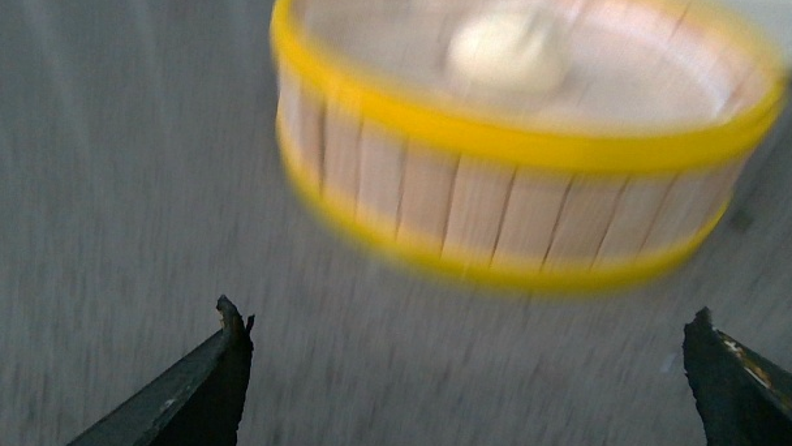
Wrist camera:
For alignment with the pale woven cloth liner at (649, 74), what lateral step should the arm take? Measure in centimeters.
right: 11.9
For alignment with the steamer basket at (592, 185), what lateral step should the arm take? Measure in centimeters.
right: 4.4
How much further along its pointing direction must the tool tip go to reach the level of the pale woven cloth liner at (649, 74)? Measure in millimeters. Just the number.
210
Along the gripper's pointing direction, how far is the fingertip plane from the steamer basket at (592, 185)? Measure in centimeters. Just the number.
6.3
